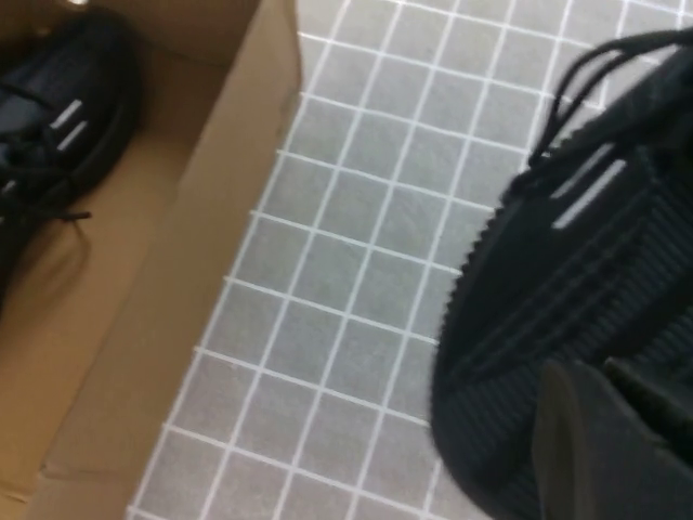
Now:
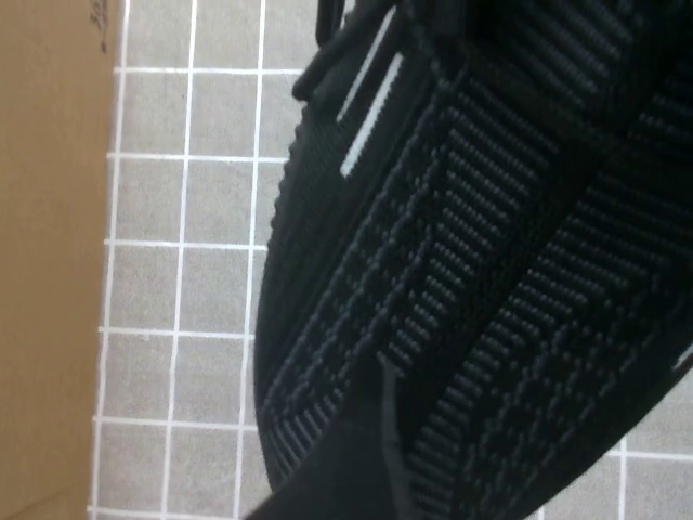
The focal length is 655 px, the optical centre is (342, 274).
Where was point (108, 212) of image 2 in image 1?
[235, 255]
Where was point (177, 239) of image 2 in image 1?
[285, 292]
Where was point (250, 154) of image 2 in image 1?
[367, 241]
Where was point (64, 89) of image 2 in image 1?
[251, 146]
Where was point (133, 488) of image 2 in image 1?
[177, 498]
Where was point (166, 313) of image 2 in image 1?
[257, 350]
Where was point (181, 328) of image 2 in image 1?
[266, 367]
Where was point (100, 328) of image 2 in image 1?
[196, 348]
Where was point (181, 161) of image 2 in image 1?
[308, 232]
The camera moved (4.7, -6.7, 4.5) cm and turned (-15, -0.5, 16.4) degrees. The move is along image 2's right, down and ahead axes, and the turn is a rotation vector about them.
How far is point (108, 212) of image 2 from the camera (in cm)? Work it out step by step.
In image 1: (235, 255)
Lens distortion: small
Without the rotation = (235, 255) rotated by (15, 0.5, -16.4) degrees = (211, 113)
Parallax in x = 211 - 108 = 103 px
Pixels from centre = 211 - 342 = -131 px
Depth = (focal length * move right - pixels from centre * move ahead) / parallax = (655 * 4.7 - (-131) * 4.5) / 103 = (3078.5 - (-589.5)) / 103 = 3668 / 103 = 35.6 cm
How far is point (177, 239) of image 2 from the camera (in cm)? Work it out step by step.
In image 1: (285, 292)
Lens distortion: small
Without the rotation = (285, 292) rotated by (15, 0.5, -16.4) degrees = (272, 135)
Parallax in y = 135 - 239 = -104 px
Pixels from centre = 135 - 274 = -139 px
Depth = (focal length * move down - pixels from centre * move ahead) / parallax = (655 * (-6.7) - (-139) * 4.5) / (-104) = (-4388.5 - (-625.5)) / (-104) = -3763 / (-104) = 36.2 cm
